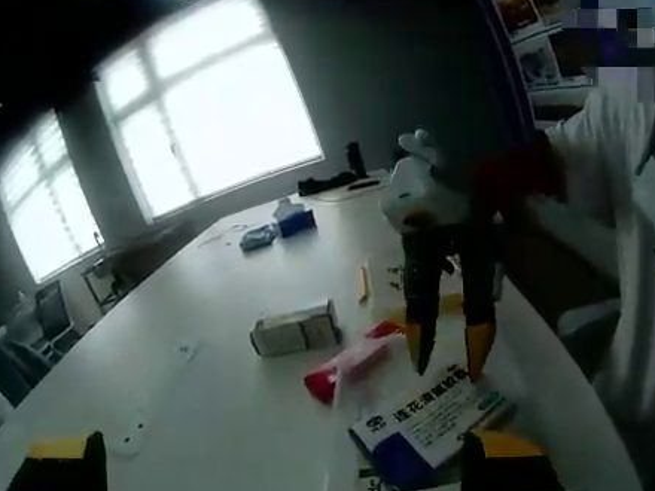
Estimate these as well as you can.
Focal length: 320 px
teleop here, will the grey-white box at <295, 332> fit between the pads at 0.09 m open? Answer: Yes.
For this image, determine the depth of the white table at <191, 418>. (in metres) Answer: Approx. 0.411 m.
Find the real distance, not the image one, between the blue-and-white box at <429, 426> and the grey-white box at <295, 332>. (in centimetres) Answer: Approx. 26.8 cm.
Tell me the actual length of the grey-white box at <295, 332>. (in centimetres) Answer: Approx. 13.4 cm.
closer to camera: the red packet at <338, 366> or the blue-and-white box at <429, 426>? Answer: The blue-and-white box.
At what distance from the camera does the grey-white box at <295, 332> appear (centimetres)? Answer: Approx. 45.6 cm.
